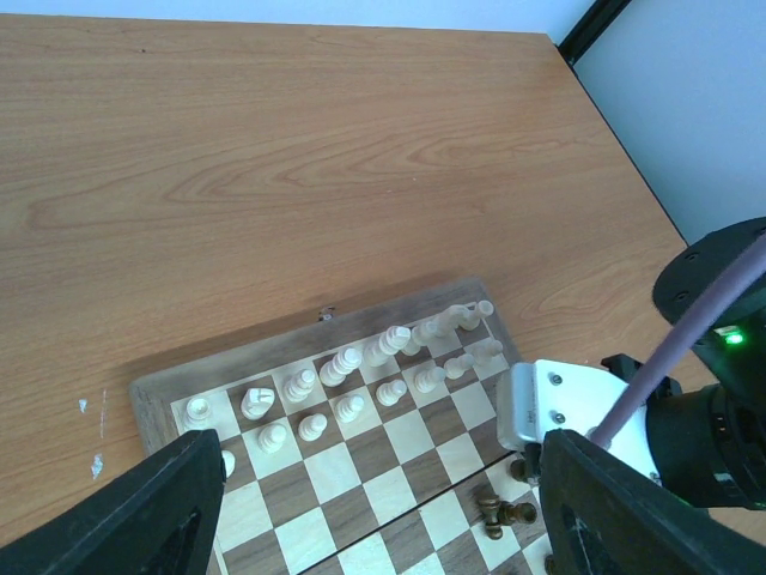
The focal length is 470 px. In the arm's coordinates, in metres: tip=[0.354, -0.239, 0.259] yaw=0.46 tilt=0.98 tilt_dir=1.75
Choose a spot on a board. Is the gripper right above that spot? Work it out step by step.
Board: at (306, 506)
Going straight down, the gripper lands at: (240, 510)
Offset right in the image ≈ 0.039 m
Offset up in the image ≈ 0.003 m
Image right, in the arm's axes = (cos(yaw), sin(yaw)) = (cos(0.46), sin(0.46)) = (0.896, 0.444)
Image up, in the arm's axes = (-sin(yaw), cos(yaw)) = (-0.444, 0.896)
Move = offset right × image right + offset up × image up = 0.039 × (0.896, 0.444) + 0.003 × (-0.444, 0.896) = (0.034, 0.020) m
Target = tip + move = (0.354, -0.239) + (0.034, 0.020) = (0.388, -0.219) m
Length of the move = √(0.034² + 0.020²) = 0.039 m
Lined up (within 0.02 m)? 0.039 ≥ 0.02, so no
